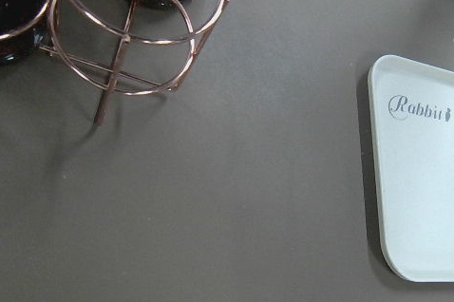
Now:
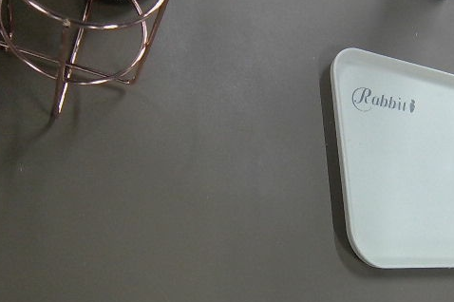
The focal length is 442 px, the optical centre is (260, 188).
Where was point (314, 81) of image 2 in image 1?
[351, 88]
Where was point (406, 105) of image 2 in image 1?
[441, 114]
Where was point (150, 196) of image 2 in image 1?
[189, 204]
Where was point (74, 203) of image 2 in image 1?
[116, 211]
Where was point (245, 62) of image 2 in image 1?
[283, 68]
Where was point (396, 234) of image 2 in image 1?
[429, 246]
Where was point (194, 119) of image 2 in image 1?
[232, 126]
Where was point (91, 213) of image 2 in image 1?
[132, 221]
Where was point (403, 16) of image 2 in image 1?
[441, 21]
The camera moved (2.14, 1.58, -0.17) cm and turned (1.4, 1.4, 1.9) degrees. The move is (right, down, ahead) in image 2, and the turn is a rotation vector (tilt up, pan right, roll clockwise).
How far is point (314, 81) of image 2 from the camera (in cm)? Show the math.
In image 1: (351, 88)
Lens distortion: small
Corrected for the turn = (351, 88) rotated by (-1.4, -1.4, -1.9) degrees = (336, 97)
Disparity in x = 336 − 314 = 22 px
Pixels from centre = 336 − 260 = 76 px
Depth = (focal length × move right − pixels from centre × move ahead) ÷ disparity = (442 × 2.14 − 76 × (-0.17)) ÷ 22 = (945.88 − (-12.92)) ÷ 22 = 958.8 ÷ 22 = 43.6 cm
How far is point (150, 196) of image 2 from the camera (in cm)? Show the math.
In image 1: (189, 204)
Lens distortion: small
Corrected for the turn = (189, 204) rotated by (-1.4, -1.4, -1.9) degrees = (179, 217)
Disparity in x = 179 − 150 = 29 px
Pixels from centre = 179 − 260 = -81 px
Depth = (focal length × move right − pixels from centre × move ahead) ÷ disparity = (442 × 2.14 − (-81) × (-0.17)) ÷ 29 = (945.88 − 13.77) ÷ 29 = 932.11 ÷ 29 = 32.1 cm
